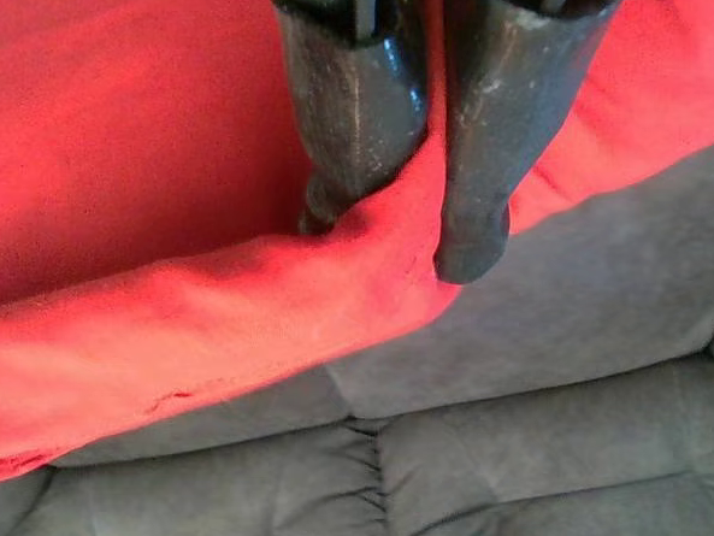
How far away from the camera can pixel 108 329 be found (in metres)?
0.07

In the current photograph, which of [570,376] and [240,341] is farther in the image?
[570,376]

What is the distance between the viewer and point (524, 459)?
1.902ft

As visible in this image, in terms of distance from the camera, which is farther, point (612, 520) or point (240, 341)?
point (612, 520)

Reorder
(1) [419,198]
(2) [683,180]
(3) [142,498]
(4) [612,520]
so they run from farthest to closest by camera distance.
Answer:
(3) [142,498]
(4) [612,520]
(2) [683,180]
(1) [419,198]

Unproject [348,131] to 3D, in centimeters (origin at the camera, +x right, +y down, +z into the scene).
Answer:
(-0.1, -1.6, 5.7)

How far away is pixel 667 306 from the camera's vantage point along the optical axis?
0.49 m

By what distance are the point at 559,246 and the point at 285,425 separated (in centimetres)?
43.3

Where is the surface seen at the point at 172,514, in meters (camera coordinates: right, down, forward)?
(-0.250, 0.336, 0.646)

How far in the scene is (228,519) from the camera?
2.082 feet

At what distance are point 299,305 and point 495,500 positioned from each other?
615 mm

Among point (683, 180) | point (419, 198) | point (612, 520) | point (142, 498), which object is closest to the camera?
point (419, 198)

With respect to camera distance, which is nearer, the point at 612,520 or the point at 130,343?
the point at 130,343

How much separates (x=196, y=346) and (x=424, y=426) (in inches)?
24.14

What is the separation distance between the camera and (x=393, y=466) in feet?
2.10

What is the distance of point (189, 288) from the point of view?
6.6cm

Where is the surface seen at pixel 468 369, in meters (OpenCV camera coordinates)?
(0.132, 0.119, 0.555)

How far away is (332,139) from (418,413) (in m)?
0.63

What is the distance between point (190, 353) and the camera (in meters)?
0.07

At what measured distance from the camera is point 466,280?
90mm

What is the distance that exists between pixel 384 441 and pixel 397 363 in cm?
17.8

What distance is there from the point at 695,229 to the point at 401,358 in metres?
0.31

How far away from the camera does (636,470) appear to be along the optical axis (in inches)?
21.30
